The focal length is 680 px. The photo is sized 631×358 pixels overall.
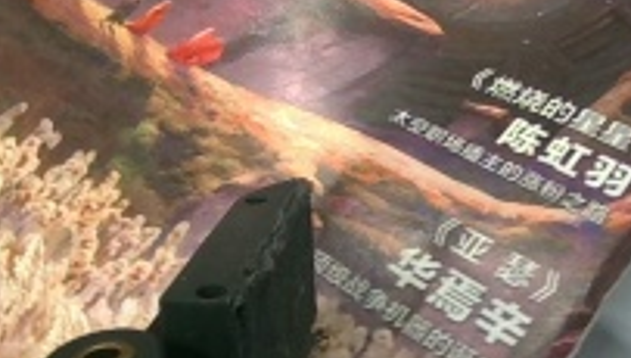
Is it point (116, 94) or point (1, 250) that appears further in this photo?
point (116, 94)

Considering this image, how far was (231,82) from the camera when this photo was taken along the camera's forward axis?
0.438 ft

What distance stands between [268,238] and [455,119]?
0.166ft

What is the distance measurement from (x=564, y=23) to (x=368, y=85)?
0.04 metres

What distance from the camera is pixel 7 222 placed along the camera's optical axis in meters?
0.12

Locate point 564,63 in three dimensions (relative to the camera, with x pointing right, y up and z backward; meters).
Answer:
(0.047, 0.022, -0.122)

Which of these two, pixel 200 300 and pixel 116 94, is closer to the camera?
pixel 200 300

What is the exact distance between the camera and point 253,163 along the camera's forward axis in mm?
118

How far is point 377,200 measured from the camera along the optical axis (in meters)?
0.11

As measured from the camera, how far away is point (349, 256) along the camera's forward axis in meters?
0.10

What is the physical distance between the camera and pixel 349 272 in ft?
0.33

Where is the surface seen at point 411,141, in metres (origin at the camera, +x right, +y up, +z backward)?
(0.017, 0.006, -0.115)

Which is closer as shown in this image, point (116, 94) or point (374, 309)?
point (374, 309)

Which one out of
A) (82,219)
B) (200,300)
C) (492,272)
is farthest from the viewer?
(82,219)

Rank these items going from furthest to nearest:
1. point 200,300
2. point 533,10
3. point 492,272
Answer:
point 533,10 → point 492,272 → point 200,300

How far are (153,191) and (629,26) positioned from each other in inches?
3.68

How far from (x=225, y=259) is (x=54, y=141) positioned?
65mm

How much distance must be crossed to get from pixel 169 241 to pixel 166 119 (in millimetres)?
28

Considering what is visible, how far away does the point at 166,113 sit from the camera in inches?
5.08

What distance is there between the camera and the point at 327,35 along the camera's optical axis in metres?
0.14

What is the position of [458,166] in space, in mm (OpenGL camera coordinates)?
(24, 2, -109)

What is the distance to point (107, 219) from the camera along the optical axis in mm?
113
